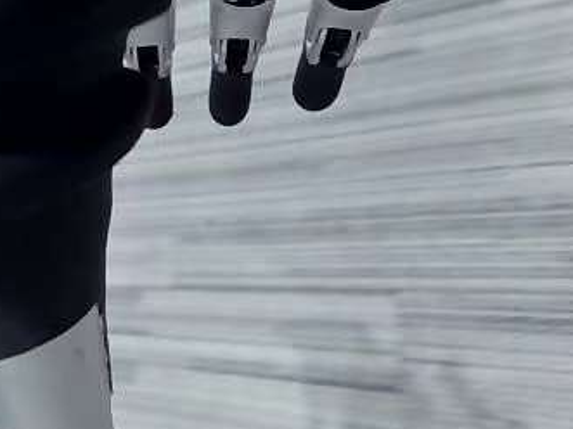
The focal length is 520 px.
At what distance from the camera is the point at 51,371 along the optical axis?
0.214ft

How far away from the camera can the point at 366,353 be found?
0.566 m

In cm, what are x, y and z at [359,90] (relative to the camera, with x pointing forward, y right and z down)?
(65.2, 8.2, -14.6)

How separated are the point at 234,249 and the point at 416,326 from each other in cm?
21.5

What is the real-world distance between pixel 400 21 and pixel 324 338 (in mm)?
382

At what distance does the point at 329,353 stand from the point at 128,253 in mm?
296

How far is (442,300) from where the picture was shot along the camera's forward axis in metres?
0.561

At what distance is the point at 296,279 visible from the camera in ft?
1.992

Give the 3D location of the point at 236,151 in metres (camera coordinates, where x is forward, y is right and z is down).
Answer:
(0.683, -0.065, -0.082)

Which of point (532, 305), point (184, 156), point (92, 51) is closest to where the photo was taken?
point (92, 51)

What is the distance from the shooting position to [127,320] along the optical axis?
658mm

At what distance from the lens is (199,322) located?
2.061 feet

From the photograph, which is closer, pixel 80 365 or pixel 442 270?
pixel 80 365

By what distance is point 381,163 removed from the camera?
0.618 metres

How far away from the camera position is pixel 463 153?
0.598 m

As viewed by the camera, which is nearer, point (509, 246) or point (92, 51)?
point (92, 51)

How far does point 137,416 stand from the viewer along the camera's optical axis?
2.024 feet

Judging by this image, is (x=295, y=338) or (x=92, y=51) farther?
(x=295, y=338)

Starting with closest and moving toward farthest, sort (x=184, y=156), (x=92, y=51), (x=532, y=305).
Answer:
(x=92, y=51)
(x=532, y=305)
(x=184, y=156)

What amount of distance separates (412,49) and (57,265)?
2.109 ft

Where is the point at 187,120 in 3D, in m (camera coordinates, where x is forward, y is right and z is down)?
(0.723, -0.137, -0.133)

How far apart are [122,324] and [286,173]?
0.289 meters

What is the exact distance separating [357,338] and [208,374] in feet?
0.573
